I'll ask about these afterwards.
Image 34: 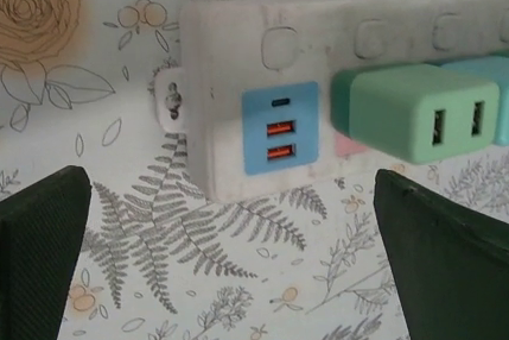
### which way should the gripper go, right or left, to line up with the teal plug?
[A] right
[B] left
A

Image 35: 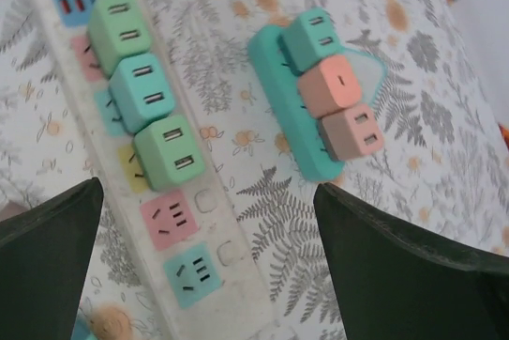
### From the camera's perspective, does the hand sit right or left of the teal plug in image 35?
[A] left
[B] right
B

